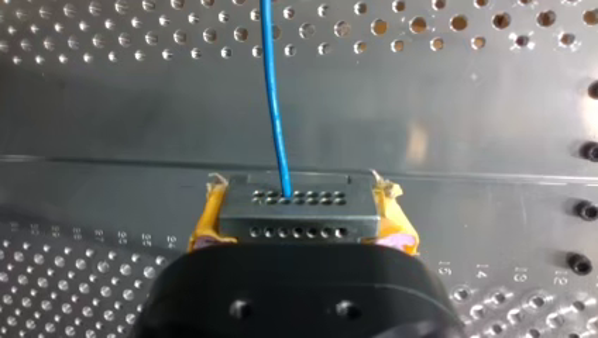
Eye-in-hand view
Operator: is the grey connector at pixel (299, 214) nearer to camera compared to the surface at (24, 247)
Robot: Yes.
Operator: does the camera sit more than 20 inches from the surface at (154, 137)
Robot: No.
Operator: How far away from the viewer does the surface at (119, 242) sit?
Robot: Roughly 0.310 metres.
